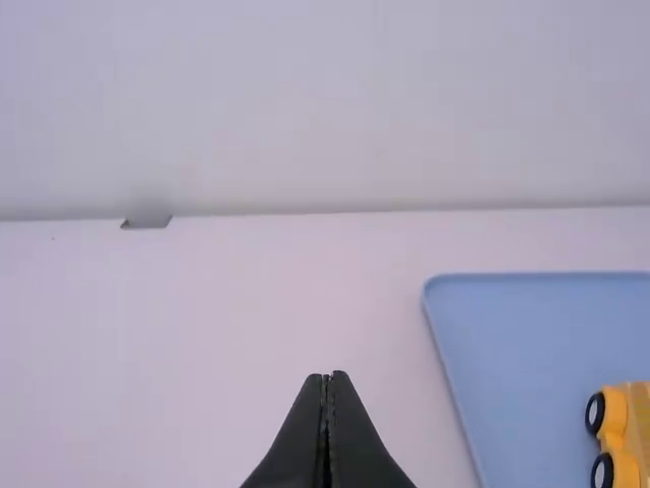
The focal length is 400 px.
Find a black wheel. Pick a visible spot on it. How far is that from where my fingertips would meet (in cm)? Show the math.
Where the fingertips would meet: pixel (329, 394), depth ≈ 9.5 cm
Black wheel: pixel (594, 412), depth ≈ 27.9 cm
Ahead = object depth - fingertip depth = 27.9 - 9.5 = 18.4 cm
Right of the fingertips ≈ 18.9 cm
Down from the fingertips ≈ 8.1 cm
Total distance = √(ahead² + right² + down²) = √(18.4² + 18.9² + 8.1²) = 27.6 cm
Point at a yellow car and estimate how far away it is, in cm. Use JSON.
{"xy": [616, 416], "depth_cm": 25.9}
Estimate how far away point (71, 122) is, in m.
0.517
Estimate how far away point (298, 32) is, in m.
0.467
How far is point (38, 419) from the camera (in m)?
0.299
